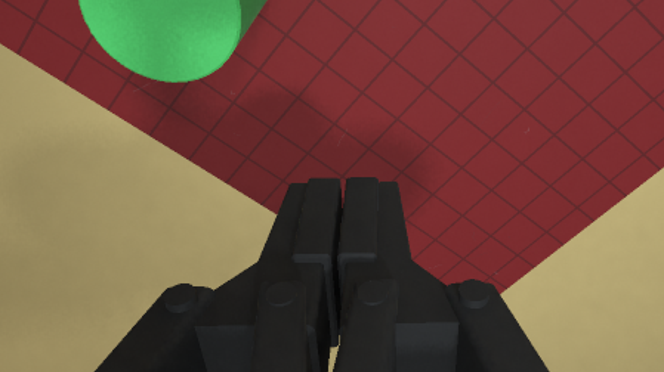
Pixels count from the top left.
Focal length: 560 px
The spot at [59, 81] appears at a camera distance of 23.3 centimeters.
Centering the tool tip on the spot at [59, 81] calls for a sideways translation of 12.9 centimeters to the left.
